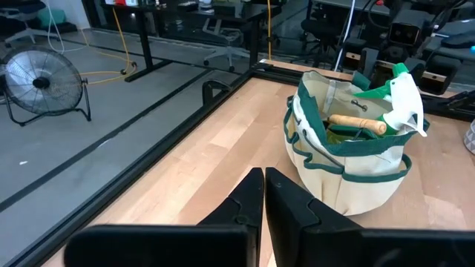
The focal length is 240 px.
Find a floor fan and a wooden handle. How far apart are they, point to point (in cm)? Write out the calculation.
Floor fan: pixel (41, 74), depth ≈ 185.3 cm
Wooden handle: pixel (356, 122), depth ≈ 31.1 cm
Gap across the image ≈ 176.3 cm
Depth gap = 185.3 − 31.1 = 154.2 cm
Straight-line distance = √(gap across the image² + depth gap²) = √(176.3² + 154.2²) = 234.2 cm
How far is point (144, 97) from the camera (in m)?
2.412
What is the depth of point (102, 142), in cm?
181.4
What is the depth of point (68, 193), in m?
1.428
